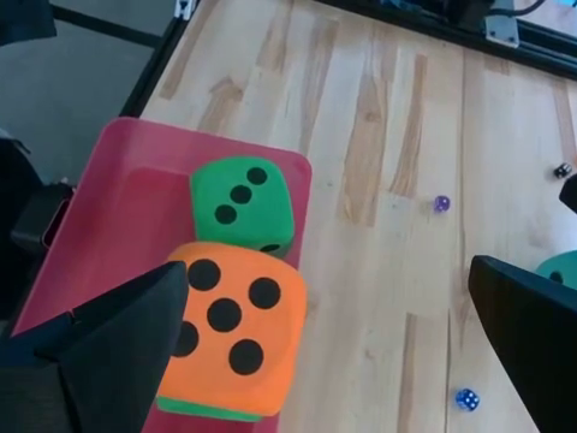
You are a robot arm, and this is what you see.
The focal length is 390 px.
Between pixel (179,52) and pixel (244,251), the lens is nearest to pixel (244,251).
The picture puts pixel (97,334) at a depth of 6.8 centimeters.
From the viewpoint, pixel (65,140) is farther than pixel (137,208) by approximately 89.9 centimeters.
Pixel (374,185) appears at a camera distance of 43.5 centimeters.
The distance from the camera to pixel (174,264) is 10.3 centimeters.
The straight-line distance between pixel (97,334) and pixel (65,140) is 141.8 centimeters.
